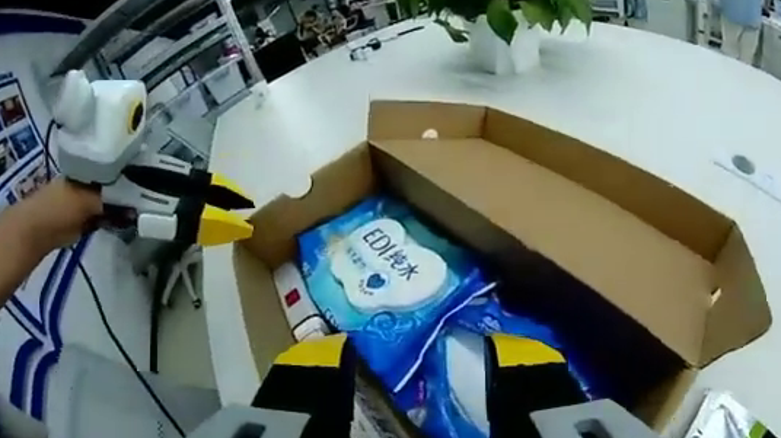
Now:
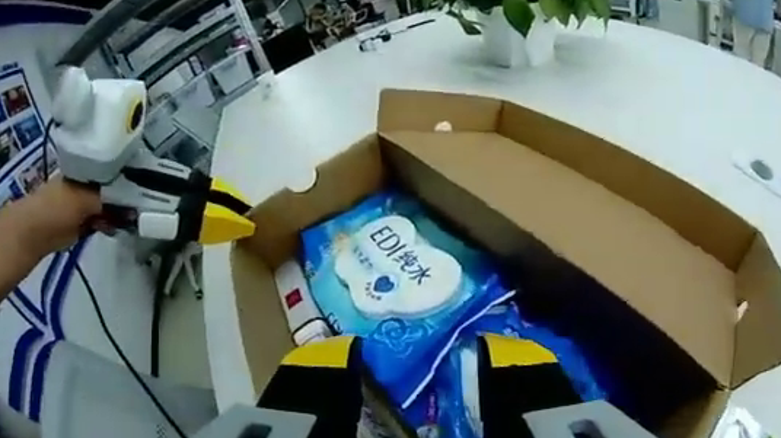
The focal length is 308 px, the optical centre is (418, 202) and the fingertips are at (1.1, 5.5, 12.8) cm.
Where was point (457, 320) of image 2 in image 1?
[442, 311]
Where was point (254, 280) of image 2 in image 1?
[254, 281]
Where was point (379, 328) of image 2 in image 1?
[372, 320]
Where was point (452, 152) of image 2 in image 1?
[439, 158]
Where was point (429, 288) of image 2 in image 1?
[417, 284]
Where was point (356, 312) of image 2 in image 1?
[350, 307]
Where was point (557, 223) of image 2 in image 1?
[538, 223]
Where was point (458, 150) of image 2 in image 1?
[445, 157]
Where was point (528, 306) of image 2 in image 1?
[508, 297]
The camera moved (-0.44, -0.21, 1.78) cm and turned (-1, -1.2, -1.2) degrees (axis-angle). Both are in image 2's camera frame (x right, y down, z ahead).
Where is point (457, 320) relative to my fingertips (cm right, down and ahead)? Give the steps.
Same point in image 1: (442, 311)
Lens distortion: too large to triangulate
Depth by eye ≈ 15.5 cm
Right of the camera ≈ 2.1 cm
Down from the camera ≈ 6.3 cm
From the fingertips = (right, down, depth) − fingertips = (2.1, 6.3, 15.5) − (1.1, 5.5, 12.8) = (1.0, 0.8, 2.7) cm
Between the fingers? no
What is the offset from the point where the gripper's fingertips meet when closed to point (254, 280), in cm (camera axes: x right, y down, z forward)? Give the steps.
Same point in image 1: (254, 281)
Lens distortion: too large to triangulate
Depth by eye ≈ 20.4 cm
Right of the camera ≈ -12.4 cm
Down from the camera ≈ 5.9 cm
From the fingertips = (right, down, depth) − fingertips = (-12.4, 5.9, 20.4) − (1.1, 5.5, 12.8) = (-13.5, 0.4, 7.6) cm
Between the fingers? no
